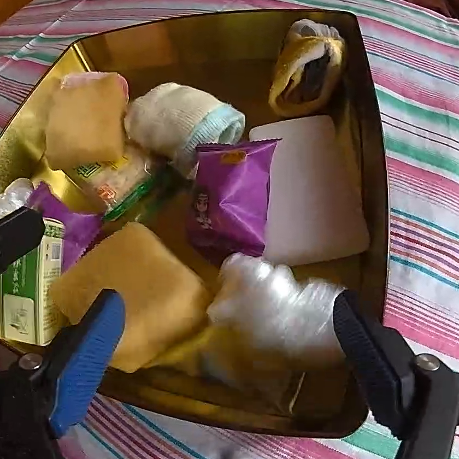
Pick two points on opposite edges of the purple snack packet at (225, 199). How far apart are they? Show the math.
Actual size ~ 4.3 cm
Edge pixels: (189, 195), (269, 204)
Apparent size = sqrt((269 - 189)**2 + (204 - 195)**2) = 81 px
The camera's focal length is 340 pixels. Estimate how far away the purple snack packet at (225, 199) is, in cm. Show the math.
Depth = focal length * actual size / apparent size = 340 * 4.3 / 81 = 18.0 cm
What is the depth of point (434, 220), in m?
0.183
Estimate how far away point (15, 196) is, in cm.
21.9
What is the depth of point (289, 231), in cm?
17.6
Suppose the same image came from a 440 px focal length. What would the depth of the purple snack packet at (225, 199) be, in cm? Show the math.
Depth = focal length * actual size / apparent size = 440 * 4.3 / 81 = 23.4 cm
